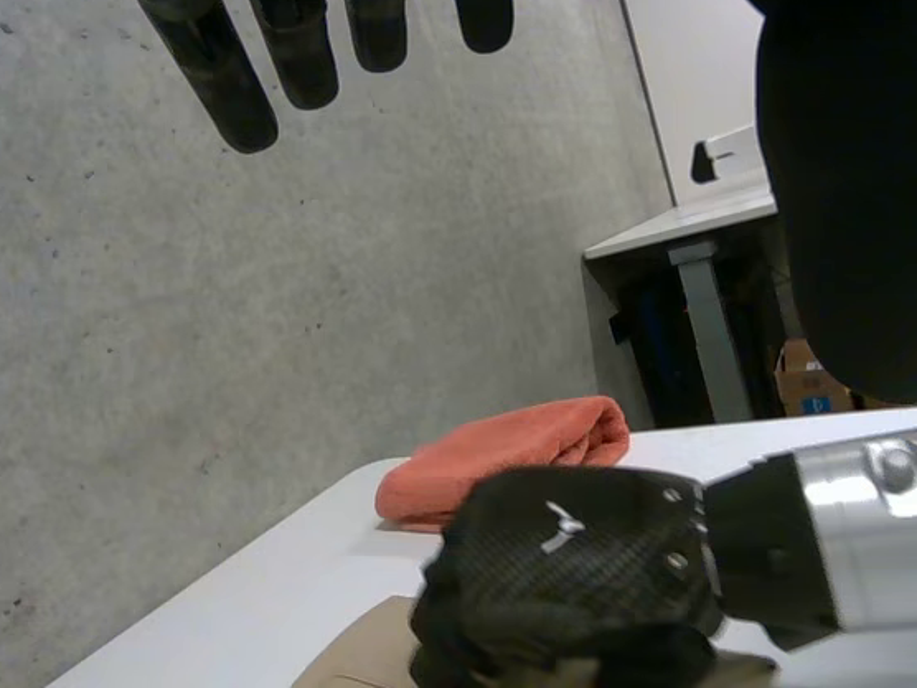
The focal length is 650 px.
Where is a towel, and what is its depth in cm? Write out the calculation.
Pixel: (424, 490)
Opposite edges: (376, 506), (622, 413)
Size in the image = sqrt((622 - 376)^2 + (506 - 413)^2) = 263 px
Actual size: about 26.7 cm
Depth = focal length * actual size / size in the image = 650 * 26.7 / 263 = 66.0 cm
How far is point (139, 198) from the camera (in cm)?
71.9
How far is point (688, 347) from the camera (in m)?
1.898
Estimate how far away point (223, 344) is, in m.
0.776
